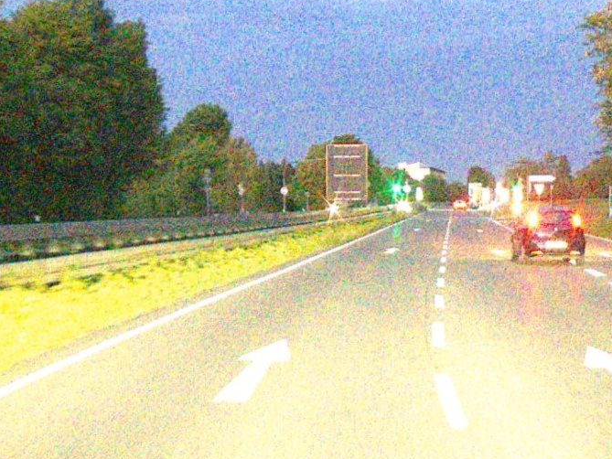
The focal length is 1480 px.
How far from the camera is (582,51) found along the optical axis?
240 ft

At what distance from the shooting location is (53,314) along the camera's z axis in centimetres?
1569

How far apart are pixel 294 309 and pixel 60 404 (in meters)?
9.93

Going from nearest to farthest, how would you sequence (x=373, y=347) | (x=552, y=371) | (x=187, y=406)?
1. (x=187, y=406)
2. (x=552, y=371)
3. (x=373, y=347)

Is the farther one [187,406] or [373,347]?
[373,347]

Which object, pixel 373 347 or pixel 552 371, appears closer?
pixel 552 371

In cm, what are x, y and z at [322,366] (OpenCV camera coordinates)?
(16, 123, 1394)

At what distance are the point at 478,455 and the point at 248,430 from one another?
1.73m

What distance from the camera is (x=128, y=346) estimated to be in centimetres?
1536

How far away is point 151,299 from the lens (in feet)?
68.0

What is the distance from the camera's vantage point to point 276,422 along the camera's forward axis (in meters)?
10.3

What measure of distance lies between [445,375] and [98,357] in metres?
3.36

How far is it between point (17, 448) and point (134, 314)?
995 centimetres

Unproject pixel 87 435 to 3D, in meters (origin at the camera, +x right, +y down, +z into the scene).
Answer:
(-1.41, 1.28, 9.67)

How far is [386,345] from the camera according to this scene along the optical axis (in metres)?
16.0

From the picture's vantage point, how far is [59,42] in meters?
73.8

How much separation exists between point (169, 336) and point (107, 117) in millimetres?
59686

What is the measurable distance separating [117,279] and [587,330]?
22.9 ft

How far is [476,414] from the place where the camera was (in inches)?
430

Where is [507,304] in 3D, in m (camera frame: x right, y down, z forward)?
(3.10, 1.11, 22.66)

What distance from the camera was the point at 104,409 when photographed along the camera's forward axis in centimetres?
1098

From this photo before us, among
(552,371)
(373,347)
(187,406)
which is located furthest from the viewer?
(373,347)
